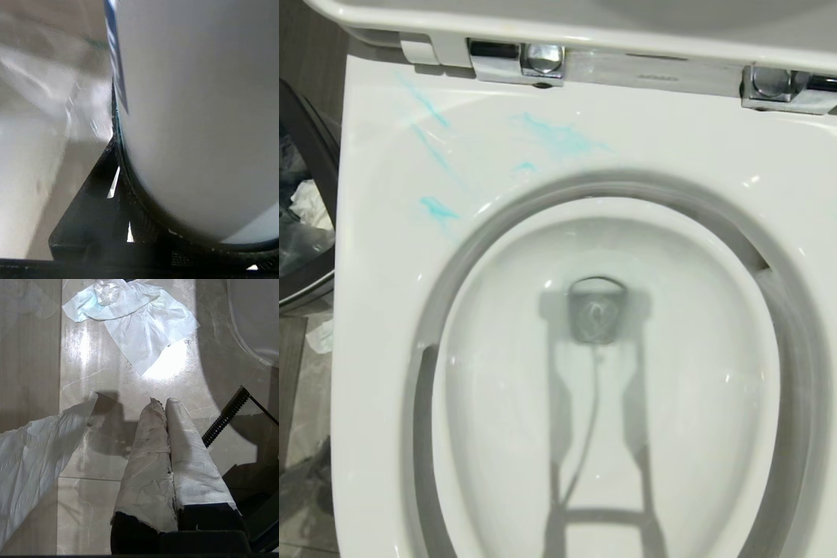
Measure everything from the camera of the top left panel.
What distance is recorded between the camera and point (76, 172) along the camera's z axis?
432 mm

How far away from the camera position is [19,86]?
0.455m

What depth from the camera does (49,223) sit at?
40.7cm

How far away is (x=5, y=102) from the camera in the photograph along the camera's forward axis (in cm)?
44.4

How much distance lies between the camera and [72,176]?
42.9 centimetres
